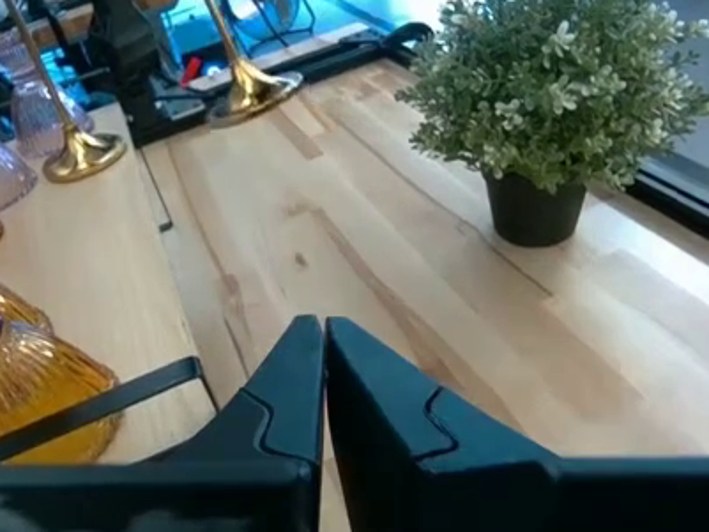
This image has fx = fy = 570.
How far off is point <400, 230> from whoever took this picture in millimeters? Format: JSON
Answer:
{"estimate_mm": 542}
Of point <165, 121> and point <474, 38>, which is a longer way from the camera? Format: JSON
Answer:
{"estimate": "point <165, 121>"}
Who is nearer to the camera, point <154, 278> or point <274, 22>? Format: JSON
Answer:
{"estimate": "point <154, 278>"}
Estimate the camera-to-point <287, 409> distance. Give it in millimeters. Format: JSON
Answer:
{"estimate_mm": 69}
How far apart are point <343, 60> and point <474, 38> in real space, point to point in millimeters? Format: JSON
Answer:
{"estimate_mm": 484}
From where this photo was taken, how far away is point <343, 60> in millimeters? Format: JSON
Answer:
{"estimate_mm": 844}
